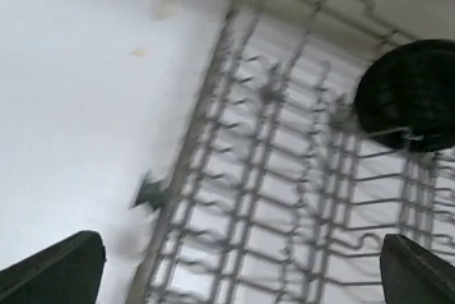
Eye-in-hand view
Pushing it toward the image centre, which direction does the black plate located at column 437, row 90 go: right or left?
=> left
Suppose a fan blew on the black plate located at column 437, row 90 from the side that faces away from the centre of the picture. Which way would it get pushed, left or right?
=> left
